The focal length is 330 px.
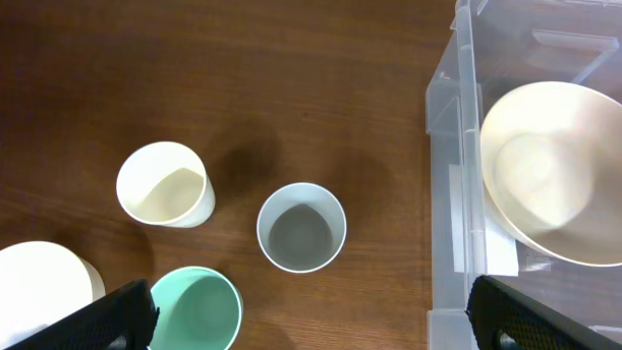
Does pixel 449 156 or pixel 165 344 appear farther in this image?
pixel 449 156

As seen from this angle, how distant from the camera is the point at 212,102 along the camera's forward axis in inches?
16.36

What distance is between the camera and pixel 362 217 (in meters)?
0.374

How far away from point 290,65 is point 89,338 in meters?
0.409

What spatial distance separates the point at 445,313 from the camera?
13.31 inches

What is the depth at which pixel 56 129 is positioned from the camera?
39.8 cm

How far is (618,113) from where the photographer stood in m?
0.344

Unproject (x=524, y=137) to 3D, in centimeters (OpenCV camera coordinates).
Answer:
(26.1, -4.5, 39.7)

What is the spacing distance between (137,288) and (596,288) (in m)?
0.458

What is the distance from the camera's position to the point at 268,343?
0.330m

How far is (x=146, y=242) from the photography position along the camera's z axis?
0.358 meters

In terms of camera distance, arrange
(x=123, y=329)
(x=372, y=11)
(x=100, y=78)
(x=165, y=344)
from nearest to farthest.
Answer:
(x=123, y=329) → (x=165, y=344) → (x=100, y=78) → (x=372, y=11)

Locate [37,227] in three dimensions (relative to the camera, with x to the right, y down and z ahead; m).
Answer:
(-0.298, 0.057, 0.360)

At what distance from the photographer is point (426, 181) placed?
1.279 ft

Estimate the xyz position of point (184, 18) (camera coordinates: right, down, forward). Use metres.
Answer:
(-0.173, -0.214, 0.456)

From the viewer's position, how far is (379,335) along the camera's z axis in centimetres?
33.5

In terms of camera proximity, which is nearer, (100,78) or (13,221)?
(13,221)

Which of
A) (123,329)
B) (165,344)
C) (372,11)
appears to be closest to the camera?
(123,329)

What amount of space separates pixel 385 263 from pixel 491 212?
125 mm

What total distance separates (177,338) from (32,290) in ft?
0.553

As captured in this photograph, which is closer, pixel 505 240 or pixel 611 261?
pixel 611 261

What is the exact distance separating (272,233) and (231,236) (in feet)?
0.156

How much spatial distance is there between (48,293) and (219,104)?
270 millimetres
